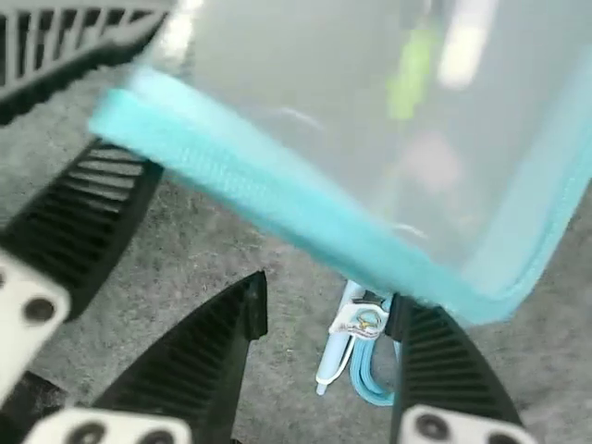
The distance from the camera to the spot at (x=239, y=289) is 119 mm.
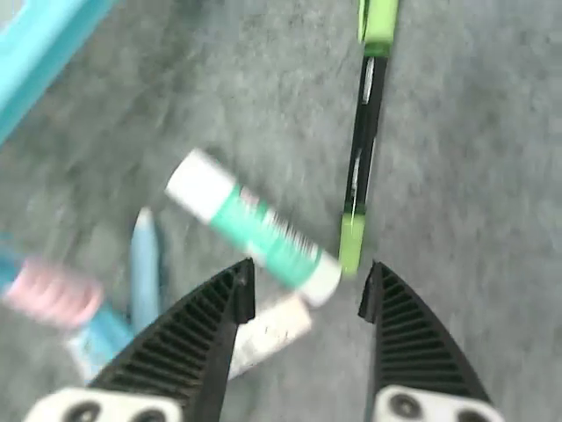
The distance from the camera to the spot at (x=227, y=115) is 176 mm.
